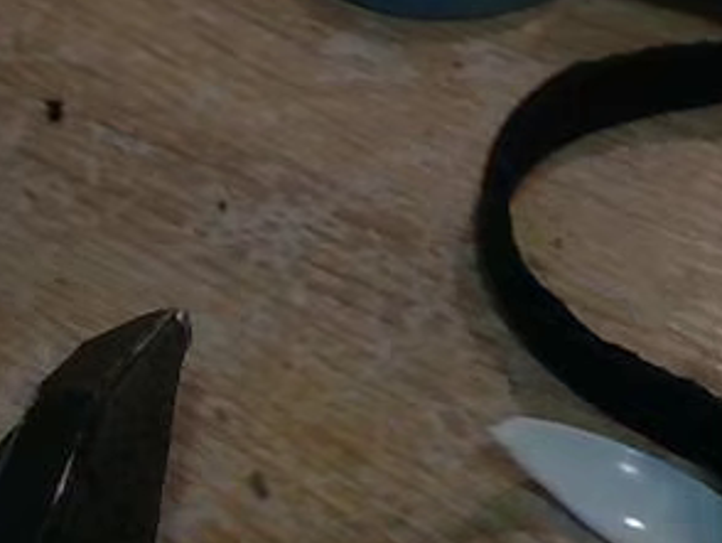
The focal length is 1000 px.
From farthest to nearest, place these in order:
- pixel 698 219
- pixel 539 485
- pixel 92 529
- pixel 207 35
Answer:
pixel 207 35 → pixel 698 219 → pixel 539 485 → pixel 92 529

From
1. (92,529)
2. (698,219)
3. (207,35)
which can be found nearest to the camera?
(92,529)

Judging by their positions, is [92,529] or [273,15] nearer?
[92,529]

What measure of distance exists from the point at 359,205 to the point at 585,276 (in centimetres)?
3.6

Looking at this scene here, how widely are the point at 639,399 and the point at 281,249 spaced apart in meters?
0.056

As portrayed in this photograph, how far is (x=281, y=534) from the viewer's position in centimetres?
11.8

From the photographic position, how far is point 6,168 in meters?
0.166

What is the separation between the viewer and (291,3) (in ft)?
0.632

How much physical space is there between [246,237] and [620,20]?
8.2cm

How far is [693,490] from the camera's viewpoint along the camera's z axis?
0.382 feet

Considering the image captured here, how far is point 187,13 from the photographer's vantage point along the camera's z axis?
0.192 meters

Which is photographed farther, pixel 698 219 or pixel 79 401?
pixel 698 219

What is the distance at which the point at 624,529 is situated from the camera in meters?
0.113

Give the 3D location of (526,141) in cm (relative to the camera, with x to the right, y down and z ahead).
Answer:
(2.6, -2.0, 15.3)

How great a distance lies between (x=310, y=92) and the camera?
173 millimetres

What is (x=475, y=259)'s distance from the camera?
0.143m

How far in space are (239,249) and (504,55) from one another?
62 mm

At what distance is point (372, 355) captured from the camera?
133 mm

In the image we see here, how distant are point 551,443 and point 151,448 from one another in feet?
0.166

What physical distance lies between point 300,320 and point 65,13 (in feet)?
0.315

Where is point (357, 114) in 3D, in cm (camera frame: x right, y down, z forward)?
(-0.1, -2.7, 16.8)

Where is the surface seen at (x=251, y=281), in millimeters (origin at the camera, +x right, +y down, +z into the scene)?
(-16, 1, 144)

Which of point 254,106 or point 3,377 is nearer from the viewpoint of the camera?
point 3,377
